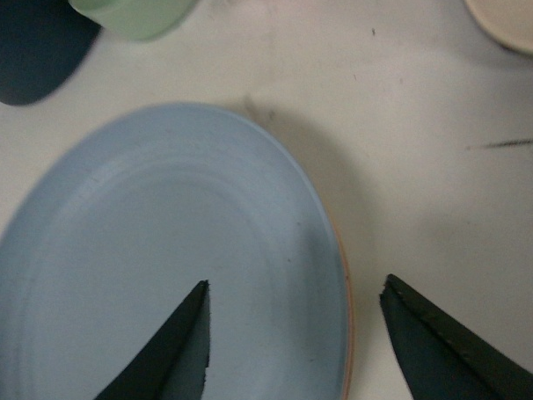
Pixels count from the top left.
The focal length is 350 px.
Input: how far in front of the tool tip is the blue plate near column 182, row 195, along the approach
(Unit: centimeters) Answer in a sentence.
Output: The gripper's remaining advance to be level with the blue plate near column 182, row 195 is 11.3 centimeters.
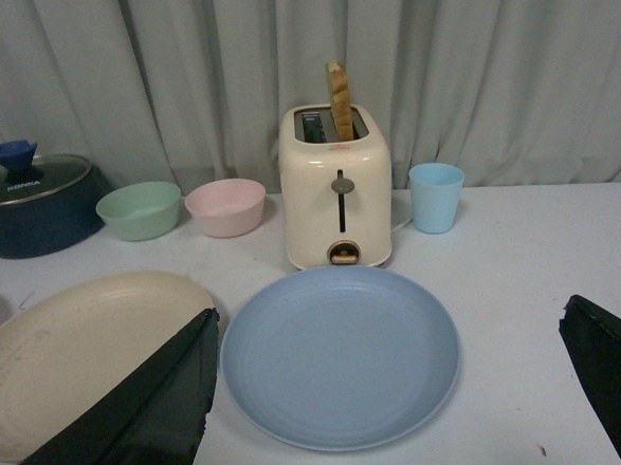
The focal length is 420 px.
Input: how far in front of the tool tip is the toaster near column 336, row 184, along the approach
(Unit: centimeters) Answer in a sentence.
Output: The gripper's remaining advance to be level with the toaster near column 336, row 184 is 32.2 centimeters.
